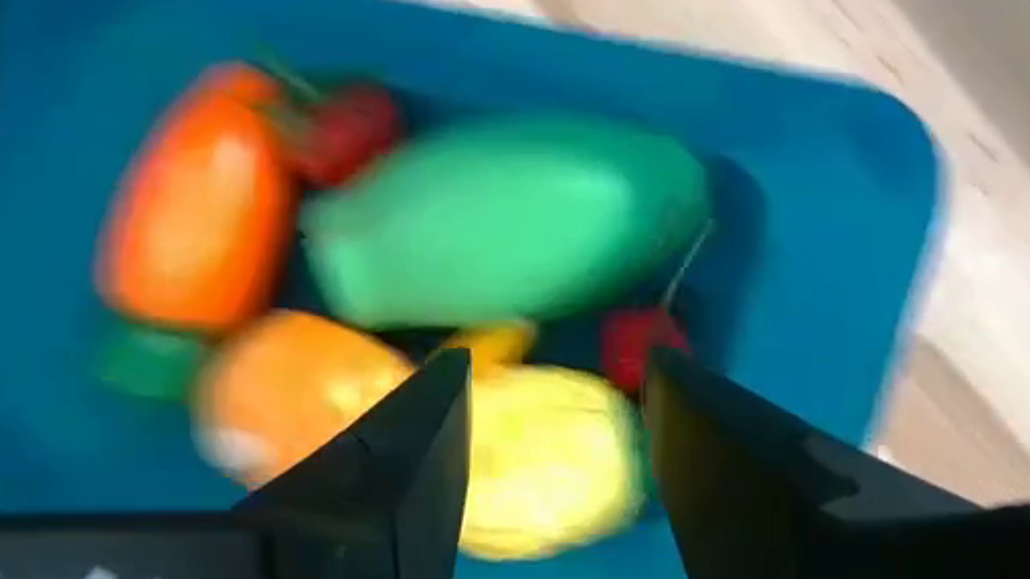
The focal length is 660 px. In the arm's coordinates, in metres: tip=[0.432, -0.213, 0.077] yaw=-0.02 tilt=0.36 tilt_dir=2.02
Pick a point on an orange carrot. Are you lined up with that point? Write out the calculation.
Orange carrot: at (201, 209)
Spot straight below the gripper: (584, 324)
Gap right in the picture ≈ -0.095 m
Gap up in the picture ≈ 0.028 m
Picture right, in the arm's axes = (cos(yaw), sin(yaw)) = (cos(-0.02), sin(-0.02)) = (1.000, -0.020)
Picture up, in the arm's axes = (-sin(yaw), cos(yaw)) = (0.020, 1.000)
Move = gap right × picture right + gap up × picture up = -0.095 × (1.000, -0.020) + 0.028 × (0.020, 1.000) = (-0.094, 0.030) m
Target = tip + move = (0.432, -0.213) + (-0.094, 0.030) = (0.338, -0.183) m
Distance to move = √((-0.094)² + 0.030²) = 0.099 m
Lined up (within 0.02 m)? 0.099 ≥ 0.02, so no
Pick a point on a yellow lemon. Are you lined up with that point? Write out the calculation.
Yellow lemon: at (539, 466)
Spot straight below the gripper: (584, 324)
Gap right in the picture ≈ -0.008 m
Gap up in the picture ≈ -0.028 m
Picture right, in the arm's axes = (cos(yaw), sin(yaw)) = (cos(-0.02), sin(-0.02)) = (1.000, -0.020)
Picture up, in the arm's axes = (-sin(yaw), cos(yaw)) = (0.020, 1.000)
Move = gap right × picture right + gap up × picture up = -0.008 × (1.000, -0.020) + (-0.028) × (0.020, 1.000) = (-0.009, -0.028) m
Target = tip + move = (0.432, -0.213) + (-0.009, -0.028) = (0.423, -0.241) m
Distance to move = √((-0.009)² + (-0.028)²) = 0.029 m
Lined up (within 0.02 m)? 0.029 ≥ 0.02, so no
